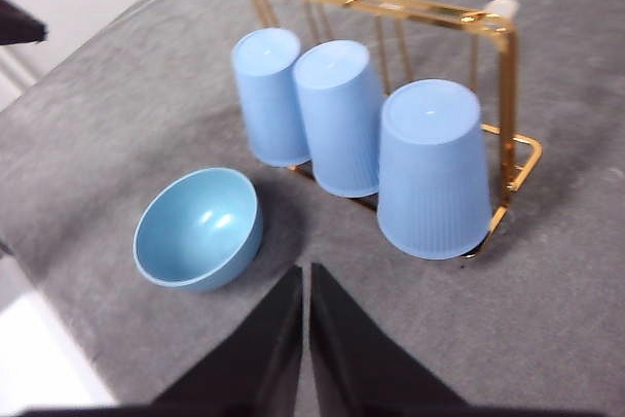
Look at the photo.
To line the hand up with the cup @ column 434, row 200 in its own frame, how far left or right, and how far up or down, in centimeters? 7.9 cm right / 4.9 cm down
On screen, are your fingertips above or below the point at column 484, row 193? below
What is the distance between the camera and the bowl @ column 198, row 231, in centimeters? 45.4 cm
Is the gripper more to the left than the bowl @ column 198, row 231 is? nope
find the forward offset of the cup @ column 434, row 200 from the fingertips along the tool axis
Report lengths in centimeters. 15.4 cm
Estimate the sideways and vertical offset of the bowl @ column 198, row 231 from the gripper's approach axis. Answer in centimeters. 10.4 cm left / 15.0 cm down
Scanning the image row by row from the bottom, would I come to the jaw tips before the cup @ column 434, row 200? yep
